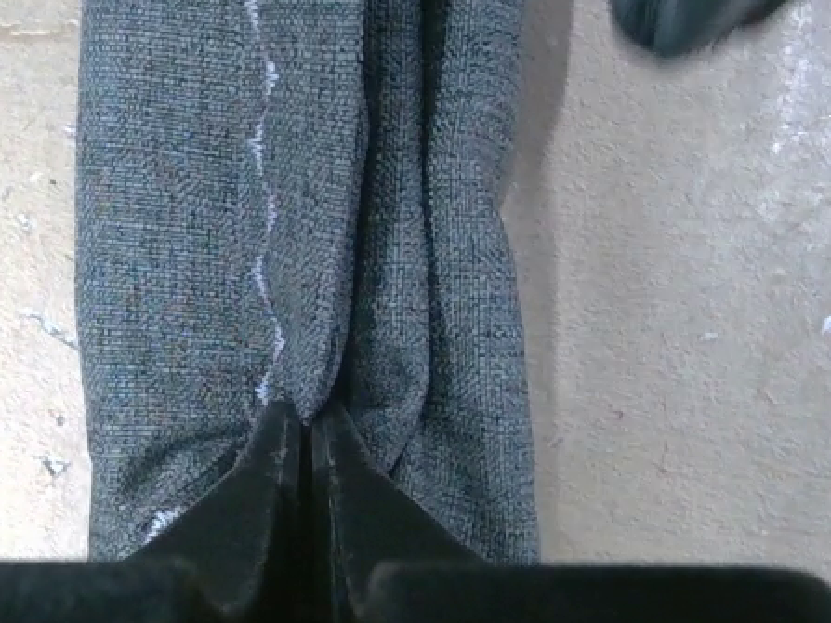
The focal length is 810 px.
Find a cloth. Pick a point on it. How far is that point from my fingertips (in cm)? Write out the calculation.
Where the fingertips would meet: pixel (307, 418), depth ≈ 15.0 cm
Cloth: pixel (303, 4), depth ≈ 14.2 cm
Forward = object depth - fingertip depth = 14.2 - 15.0 = -0.8 cm
Right of the fingertips ≈ -0.1 cm
Down from the fingertips ≈ -7.3 cm
Straight-line distance = √(forward² + right² + down²) = √((-0.8)² + (-0.1)² + (-7.3)²) = 7.3 cm
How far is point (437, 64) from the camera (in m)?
0.145
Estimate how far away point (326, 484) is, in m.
0.101
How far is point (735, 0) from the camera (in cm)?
7.9
